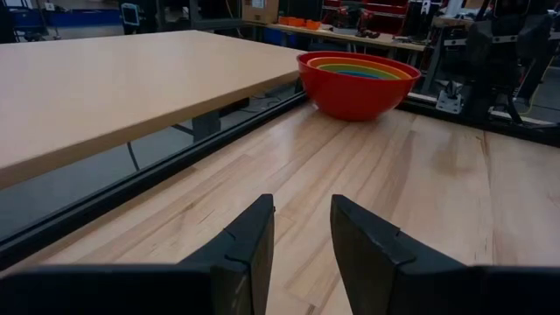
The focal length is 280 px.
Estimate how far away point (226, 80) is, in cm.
67.0
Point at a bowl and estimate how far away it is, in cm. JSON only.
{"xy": [353, 97], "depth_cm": 54.2}
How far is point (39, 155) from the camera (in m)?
0.338
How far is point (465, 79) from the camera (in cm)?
61.9
